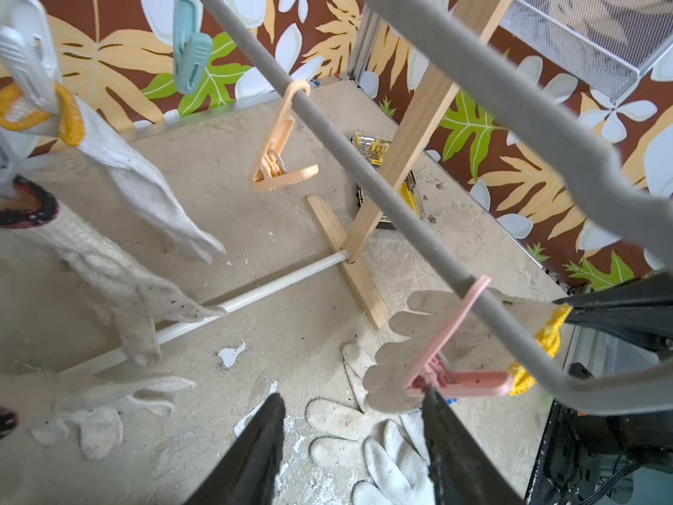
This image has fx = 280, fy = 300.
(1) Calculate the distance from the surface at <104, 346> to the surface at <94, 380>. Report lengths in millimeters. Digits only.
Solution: 31
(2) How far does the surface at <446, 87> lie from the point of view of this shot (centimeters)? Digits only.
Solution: 19.5
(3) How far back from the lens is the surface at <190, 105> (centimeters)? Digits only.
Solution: 50.5
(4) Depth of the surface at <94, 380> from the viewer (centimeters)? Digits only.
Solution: 29.4
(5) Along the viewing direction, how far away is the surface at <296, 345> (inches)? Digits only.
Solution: 14.3
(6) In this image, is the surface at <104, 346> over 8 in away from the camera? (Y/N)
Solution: Y
